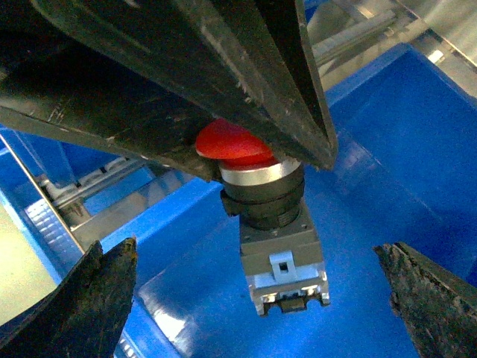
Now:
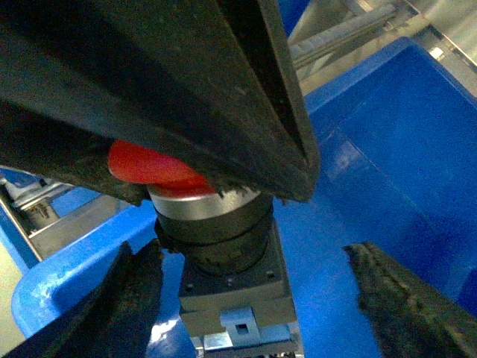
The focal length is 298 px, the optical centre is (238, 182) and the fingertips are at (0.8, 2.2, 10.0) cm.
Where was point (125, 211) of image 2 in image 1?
[165, 200]
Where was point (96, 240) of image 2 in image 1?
[144, 221]
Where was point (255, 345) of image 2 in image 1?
[292, 282]
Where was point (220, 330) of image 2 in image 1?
[267, 269]
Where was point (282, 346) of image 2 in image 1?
[312, 282]
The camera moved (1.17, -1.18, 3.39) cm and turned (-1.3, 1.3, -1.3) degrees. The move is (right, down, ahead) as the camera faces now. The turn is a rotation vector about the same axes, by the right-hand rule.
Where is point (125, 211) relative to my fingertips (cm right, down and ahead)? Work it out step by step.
Match in image 1: (165, 200)
Lens distortion: small
Without the rotation = (165, 200) rotated by (1.3, -1.3, 1.3) degrees = (158, 192)
Parallax in x = 158 - 125 = 33 px
Pixels from centre = 158 - 238 = -80 px
Depth = (focal length * move right - pixels from centre * move ahead) / parallax = (298 * 1.17 - (-80) * 3.39) / 33 = (348.66 - (-271.2)) / 33 = 619.86 / 33 = 18.8 cm
Right of the camera = (x - centre x) * depth / focal length = (125 - 238) * 18.8 / 298 = -7.1 cm
Down from the camera = (y - centre y) * depth / focal length = (211 - 182) * 18.8 / 298 = 1.8 cm
From the fingertips = (right, down, depth) - fingertips = (-7.1, 1.8, 18.8) - (0.8, 2.2, 10.0) = (-7.9, -0.4, 8.8) cm
Between the fingers? no
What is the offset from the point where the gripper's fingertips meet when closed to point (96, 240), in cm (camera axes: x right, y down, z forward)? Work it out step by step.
Match in image 1: (144, 221)
Lens distortion: small
Without the rotation = (144, 221) rotated by (1.3, -1.3, 1.3) degrees = (136, 212)
Parallax in x = 136 - 96 = 40 px
Pixels from centre = 136 - 238 = -102 px
Depth = (focal length * move right - pixels from centre * move ahead) / parallax = (298 * 1.17 - (-102) * 3.39) / 40 = (348.66 - (-345.78)) / 40 = 694.44 / 40 = 17.4 cm
Right of the camera = (x - centre x) * depth / focal length = (96 - 238) * 17.4 / 298 = -8.3 cm
Down from the camera = (y - centre y) * depth / focal length = (240 - 182) * 17.4 / 298 = 3.4 cm
From the fingertips = (right, down, depth) - fingertips = (-8.3, 3.4, 17.4) - (0.8, 2.2, 10.0) = (-9.1, 1.2, 7.4) cm
Between the fingers? no
